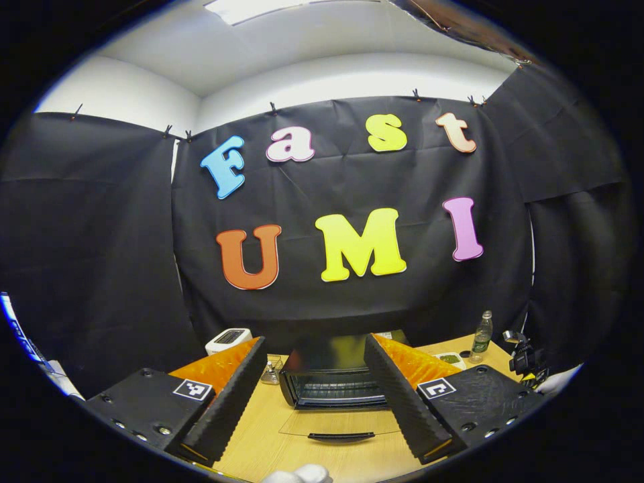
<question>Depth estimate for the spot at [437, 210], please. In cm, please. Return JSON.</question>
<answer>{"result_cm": 75.7}</answer>
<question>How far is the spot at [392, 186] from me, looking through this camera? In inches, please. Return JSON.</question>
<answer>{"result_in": 31.6}</answer>
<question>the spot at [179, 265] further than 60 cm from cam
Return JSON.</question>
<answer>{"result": true}</answer>
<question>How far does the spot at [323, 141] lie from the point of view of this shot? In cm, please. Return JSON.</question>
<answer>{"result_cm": 84.8}</answer>
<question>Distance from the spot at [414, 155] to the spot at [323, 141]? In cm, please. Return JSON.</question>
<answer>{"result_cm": 40.2}</answer>
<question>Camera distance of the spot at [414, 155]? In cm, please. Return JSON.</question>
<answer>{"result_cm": 79.1}</answer>
